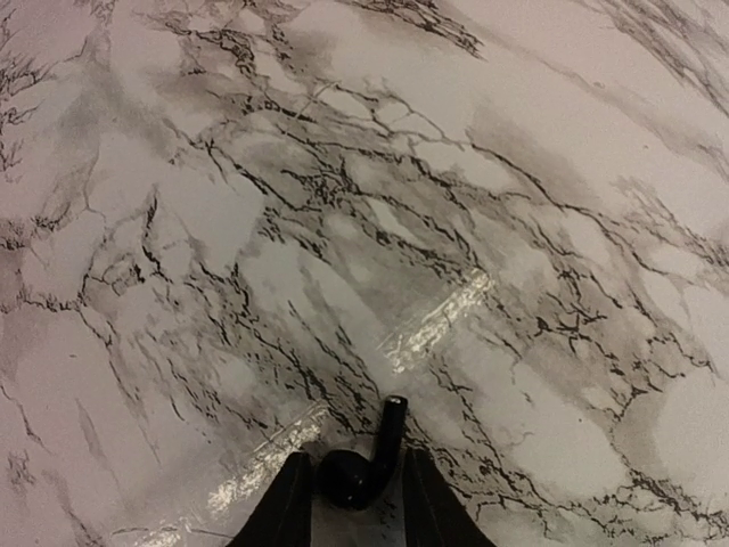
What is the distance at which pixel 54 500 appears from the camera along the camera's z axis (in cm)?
9.0

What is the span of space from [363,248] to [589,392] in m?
0.08

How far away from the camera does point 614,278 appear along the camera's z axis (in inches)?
4.33

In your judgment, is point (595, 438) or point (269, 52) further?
point (269, 52)

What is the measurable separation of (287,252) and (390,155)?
45 mm

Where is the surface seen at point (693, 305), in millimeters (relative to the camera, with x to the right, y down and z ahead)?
(124, 13, 106)

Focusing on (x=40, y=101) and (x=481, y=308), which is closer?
(x=481, y=308)

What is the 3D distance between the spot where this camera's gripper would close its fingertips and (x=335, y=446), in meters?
0.009

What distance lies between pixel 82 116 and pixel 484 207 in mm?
166

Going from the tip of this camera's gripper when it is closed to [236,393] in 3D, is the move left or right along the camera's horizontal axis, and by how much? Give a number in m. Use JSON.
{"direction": "left", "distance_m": 0.034}

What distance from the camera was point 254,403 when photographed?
0.332 ft

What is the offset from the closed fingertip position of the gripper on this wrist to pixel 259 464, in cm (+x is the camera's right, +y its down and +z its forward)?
(-2.7, 0.1, 0.3)

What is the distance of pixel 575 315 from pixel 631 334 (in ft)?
0.08

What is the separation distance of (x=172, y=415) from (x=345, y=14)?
16.6 cm

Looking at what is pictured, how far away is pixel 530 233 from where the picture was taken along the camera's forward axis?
0.376 ft

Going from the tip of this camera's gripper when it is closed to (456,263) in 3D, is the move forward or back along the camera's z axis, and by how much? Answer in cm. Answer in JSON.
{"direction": "forward", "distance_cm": 1.8}

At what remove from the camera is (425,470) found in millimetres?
82

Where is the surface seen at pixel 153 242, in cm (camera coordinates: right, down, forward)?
(-6.5, -0.9, 11.5)

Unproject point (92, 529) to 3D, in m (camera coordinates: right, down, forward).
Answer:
(-0.084, 0.083, 0.088)

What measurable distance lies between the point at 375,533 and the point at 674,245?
14.2cm

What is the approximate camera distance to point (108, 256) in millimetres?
114

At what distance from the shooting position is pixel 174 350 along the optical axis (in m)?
0.10

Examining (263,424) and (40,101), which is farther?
(40,101)

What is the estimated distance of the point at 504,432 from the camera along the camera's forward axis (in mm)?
98

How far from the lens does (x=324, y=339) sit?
10.6cm
